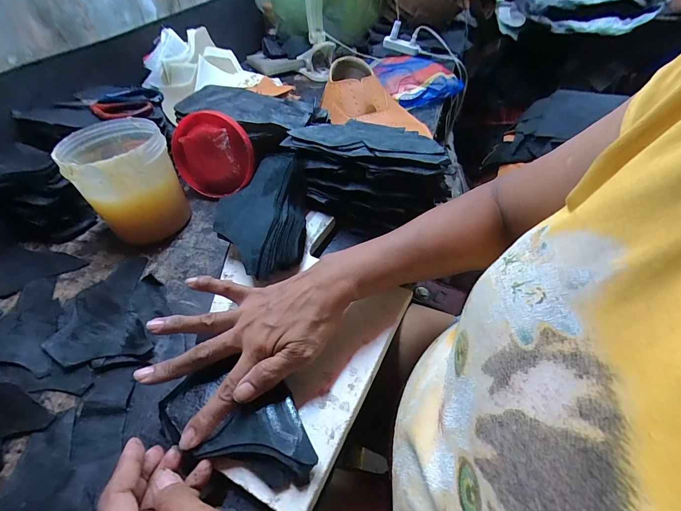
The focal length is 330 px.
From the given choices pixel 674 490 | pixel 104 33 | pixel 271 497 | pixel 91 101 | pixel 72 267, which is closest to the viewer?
pixel 674 490

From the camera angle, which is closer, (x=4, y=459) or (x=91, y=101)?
(x=4, y=459)

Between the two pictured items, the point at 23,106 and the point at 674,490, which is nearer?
the point at 674,490

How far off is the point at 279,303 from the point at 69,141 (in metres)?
0.36

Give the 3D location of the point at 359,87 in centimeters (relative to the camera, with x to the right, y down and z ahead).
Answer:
(3.6, -31.8, 63.1)

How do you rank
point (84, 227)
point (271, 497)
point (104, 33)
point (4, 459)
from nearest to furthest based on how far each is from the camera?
1. point (271, 497)
2. point (4, 459)
3. point (84, 227)
4. point (104, 33)

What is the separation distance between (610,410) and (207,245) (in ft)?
1.45

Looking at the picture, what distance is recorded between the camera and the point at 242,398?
0.25 meters

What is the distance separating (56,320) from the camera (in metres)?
0.37

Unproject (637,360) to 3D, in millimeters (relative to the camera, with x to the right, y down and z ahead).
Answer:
(120, 42, 134)

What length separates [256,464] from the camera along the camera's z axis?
24.3 cm

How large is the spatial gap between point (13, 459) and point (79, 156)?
0.34m

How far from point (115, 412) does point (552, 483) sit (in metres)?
0.34

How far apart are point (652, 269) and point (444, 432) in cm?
14.2

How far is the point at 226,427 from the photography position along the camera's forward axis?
25.1 centimetres

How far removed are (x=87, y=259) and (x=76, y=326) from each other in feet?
0.39

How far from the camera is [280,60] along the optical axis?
0.92m

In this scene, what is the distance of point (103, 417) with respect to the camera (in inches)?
11.69

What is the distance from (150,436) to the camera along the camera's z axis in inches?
11.32

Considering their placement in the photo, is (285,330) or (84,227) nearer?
(285,330)

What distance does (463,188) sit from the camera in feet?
4.70

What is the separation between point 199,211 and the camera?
0.51 metres

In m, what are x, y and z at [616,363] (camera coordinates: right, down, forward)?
(0.115, 0.045, 0.138)
